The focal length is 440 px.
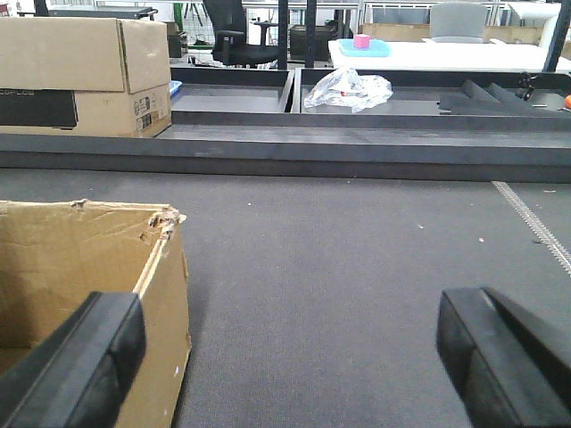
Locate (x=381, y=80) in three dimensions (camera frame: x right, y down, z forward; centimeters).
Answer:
(35.4, -43.5, 160.8)

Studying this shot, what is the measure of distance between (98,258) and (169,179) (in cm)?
45.4

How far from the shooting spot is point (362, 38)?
219.9 centimetres

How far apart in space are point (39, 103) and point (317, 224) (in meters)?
0.600

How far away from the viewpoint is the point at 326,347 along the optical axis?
52.2 cm

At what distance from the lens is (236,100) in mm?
1522

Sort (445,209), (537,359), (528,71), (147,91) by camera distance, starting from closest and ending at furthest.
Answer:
(537,359)
(445,209)
(147,91)
(528,71)

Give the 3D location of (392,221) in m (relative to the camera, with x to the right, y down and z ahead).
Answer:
(0.186, 0.038, 0.761)

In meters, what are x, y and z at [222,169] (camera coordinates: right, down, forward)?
(-0.127, -0.062, 0.905)

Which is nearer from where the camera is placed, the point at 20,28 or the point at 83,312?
the point at 83,312

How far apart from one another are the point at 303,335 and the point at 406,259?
0.222 m

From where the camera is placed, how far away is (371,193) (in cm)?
84.3

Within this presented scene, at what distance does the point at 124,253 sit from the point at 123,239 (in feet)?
0.056

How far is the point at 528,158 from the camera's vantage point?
85.4 centimetres

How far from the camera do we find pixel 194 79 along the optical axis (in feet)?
5.738

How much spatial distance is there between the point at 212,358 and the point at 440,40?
3.158m

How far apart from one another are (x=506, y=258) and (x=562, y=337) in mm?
658

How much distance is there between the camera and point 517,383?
0.250ft

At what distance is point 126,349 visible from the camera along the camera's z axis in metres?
0.090

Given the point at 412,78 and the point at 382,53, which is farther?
the point at 382,53

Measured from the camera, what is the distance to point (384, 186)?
86.8cm

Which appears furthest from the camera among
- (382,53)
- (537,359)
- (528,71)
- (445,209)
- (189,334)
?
(382,53)

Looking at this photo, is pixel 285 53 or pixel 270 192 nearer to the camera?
pixel 270 192
